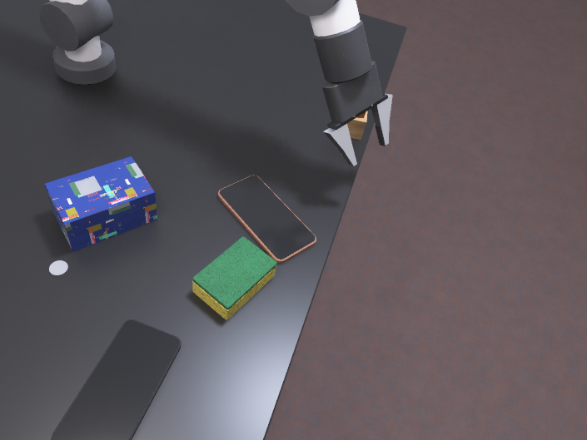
Where along the depth axis is the spot at (x=328, y=238), counting from the camera? -> Approximately 75.4 centimetres.
is the camera less than 100 centimetres away from the box at (x=101, y=202)
(Y/N) -> Y.
depth check: the sponge at (x=234, y=277) vs the phone at (x=116, y=394), which is farther -> The sponge.
In this image, is the spot at (x=156, y=157) over 40 centimetres away from the camera? (Y/N) -> Y.
Give me the direct distance from the phone at (x=116, y=394) to the box at (x=101, y=202). -> Approximately 24.3 centimetres.
